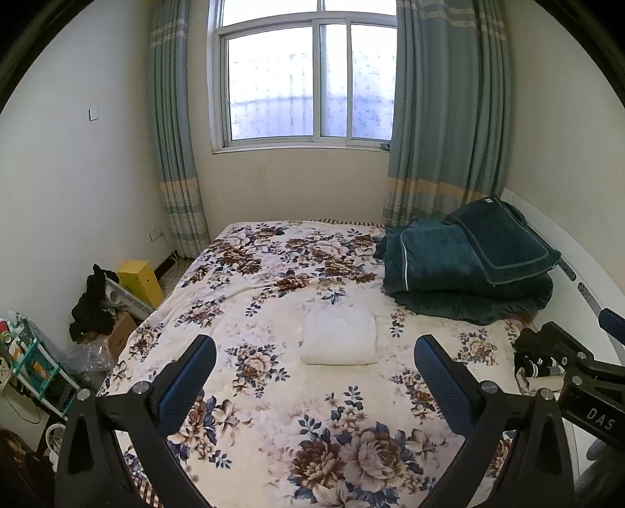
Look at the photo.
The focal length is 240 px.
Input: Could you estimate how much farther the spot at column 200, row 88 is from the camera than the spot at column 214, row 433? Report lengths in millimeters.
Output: 741
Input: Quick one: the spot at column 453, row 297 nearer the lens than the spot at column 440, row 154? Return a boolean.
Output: true
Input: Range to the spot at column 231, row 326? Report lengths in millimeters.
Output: 797
